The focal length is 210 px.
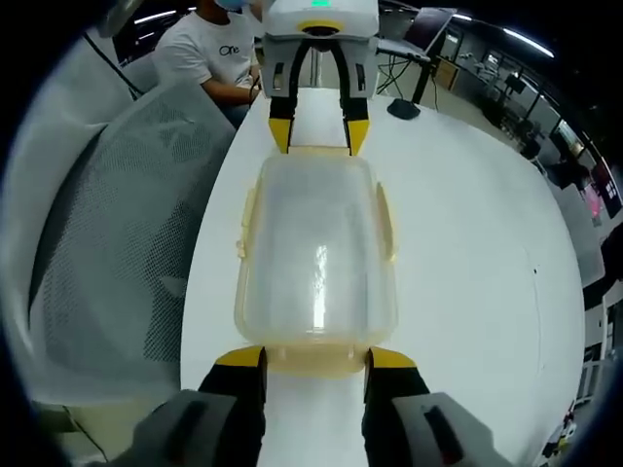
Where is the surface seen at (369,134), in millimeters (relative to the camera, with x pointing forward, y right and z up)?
(327, 105, 208)

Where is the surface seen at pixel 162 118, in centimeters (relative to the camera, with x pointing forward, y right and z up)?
(19.1, -21.8, 18.7)

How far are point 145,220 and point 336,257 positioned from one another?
0.760 feet

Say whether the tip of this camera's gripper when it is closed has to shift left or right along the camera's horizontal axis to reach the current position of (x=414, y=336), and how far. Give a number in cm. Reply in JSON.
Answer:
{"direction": "right", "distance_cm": 9.9}

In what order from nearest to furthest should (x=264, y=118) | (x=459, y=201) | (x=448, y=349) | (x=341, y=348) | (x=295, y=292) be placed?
(x=341, y=348)
(x=295, y=292)
(x=448, y=349)
(x=459, y=201)
(x=264, y=118)

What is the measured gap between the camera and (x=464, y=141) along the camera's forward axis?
369 mm

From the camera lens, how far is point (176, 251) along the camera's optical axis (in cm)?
23.1

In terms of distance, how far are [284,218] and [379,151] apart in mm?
227

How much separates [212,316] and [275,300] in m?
0.094

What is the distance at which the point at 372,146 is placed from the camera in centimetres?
31.2

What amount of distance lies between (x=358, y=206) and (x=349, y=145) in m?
0.064

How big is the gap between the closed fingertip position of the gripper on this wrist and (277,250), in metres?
0.082

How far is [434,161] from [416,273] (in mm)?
240

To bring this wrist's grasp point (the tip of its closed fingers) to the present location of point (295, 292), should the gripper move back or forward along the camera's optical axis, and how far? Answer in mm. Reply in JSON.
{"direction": "forward", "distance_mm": 30}

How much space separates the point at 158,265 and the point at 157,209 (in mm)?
72

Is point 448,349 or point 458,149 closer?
point 448,349

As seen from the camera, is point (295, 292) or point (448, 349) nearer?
point (295, 292)

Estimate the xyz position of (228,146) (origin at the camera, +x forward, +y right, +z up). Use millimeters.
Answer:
(324, -156, 187)

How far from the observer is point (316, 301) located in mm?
154

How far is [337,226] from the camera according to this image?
7.38 inches

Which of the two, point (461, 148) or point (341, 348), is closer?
point (341, 348)

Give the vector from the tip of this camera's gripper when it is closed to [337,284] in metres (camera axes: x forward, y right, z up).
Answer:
(0.035, 0.009, 0.025)

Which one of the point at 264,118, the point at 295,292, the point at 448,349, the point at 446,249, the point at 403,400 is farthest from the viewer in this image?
the point at 264,118

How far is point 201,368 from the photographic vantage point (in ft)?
0.546

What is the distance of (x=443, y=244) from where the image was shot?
0.237 m

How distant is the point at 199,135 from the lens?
0.860 feet

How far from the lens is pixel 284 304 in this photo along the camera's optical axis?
0.152m
